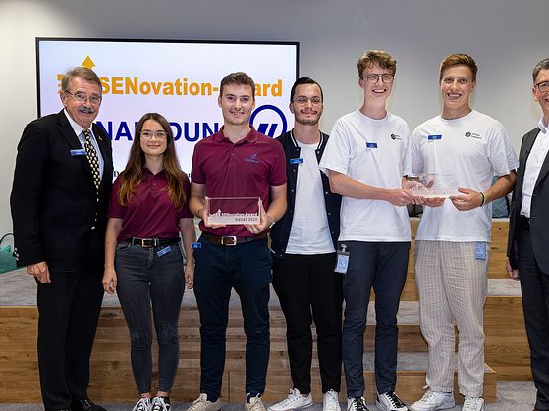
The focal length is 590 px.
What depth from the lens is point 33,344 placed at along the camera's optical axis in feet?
11.3

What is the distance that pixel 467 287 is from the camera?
2783mm

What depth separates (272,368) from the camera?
327cm

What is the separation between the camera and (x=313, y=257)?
284cm

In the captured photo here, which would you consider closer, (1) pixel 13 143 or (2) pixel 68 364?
(2) pixel 68 364

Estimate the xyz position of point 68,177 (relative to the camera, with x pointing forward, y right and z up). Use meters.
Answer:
(2.75, -0.95, 0.13)

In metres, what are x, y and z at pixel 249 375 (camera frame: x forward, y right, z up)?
(2.88, -0.12, -0.83)

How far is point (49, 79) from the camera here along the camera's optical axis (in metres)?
6.11

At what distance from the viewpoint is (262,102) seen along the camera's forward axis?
6.03 meters

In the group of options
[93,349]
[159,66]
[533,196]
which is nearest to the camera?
[533,196]

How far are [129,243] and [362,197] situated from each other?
112 cm

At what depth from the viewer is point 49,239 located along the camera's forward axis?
273 cm

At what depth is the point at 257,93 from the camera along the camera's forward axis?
19.8 feet

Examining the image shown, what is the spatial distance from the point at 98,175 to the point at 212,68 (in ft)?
11.2

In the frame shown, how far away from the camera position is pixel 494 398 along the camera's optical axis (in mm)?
3230

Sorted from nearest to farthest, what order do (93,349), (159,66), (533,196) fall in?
(533,196)
(93,349)
(159,66)

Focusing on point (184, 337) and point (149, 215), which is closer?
point (149, 215)

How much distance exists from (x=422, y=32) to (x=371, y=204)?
4.03 metres

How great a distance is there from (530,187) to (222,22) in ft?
14.1

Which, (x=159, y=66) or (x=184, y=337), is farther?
(x=159, y=66)

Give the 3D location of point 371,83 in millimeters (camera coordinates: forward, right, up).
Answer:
(2811, 470, 588)

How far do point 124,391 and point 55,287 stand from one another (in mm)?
891

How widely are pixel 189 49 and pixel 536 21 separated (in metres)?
3.73
